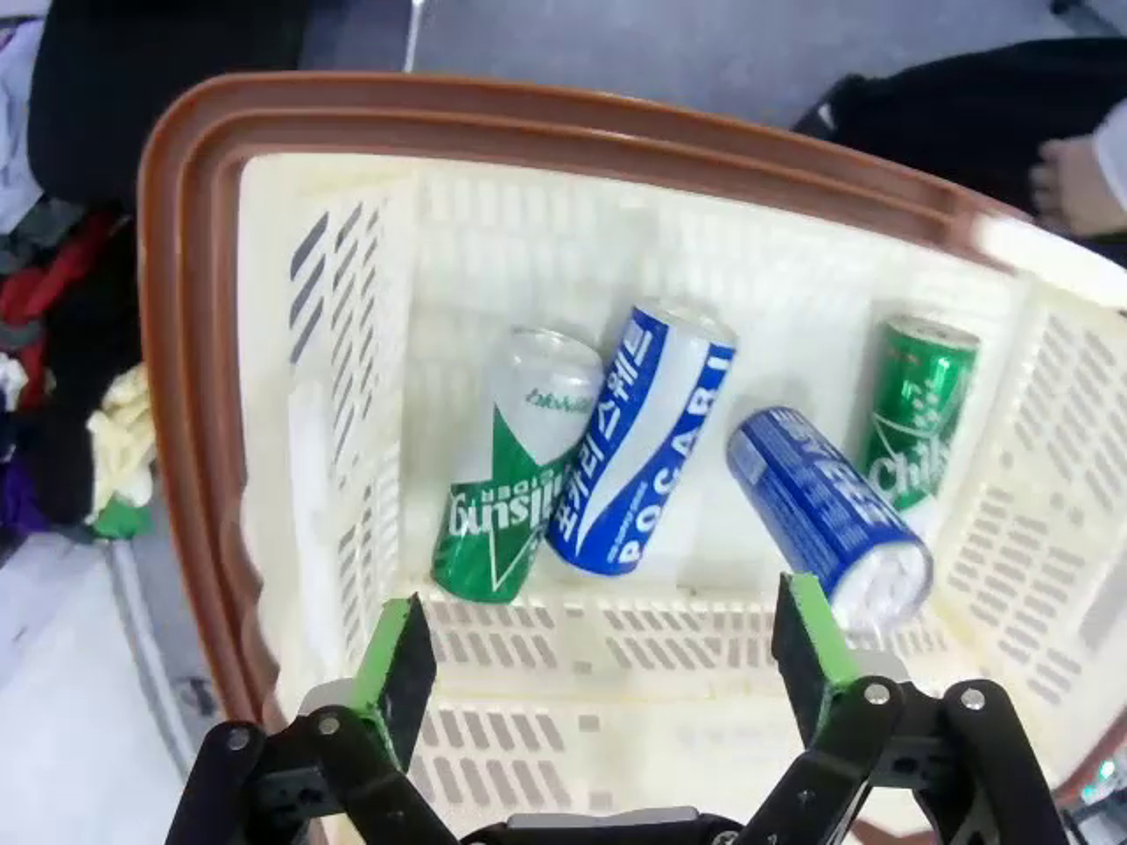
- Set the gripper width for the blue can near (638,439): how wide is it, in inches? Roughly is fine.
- 2 in.
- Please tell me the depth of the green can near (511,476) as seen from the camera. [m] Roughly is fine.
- 0.30 m.
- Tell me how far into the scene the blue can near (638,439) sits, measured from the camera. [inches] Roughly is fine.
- 11 in.
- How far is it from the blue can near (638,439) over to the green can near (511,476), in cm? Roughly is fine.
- 7 cm.
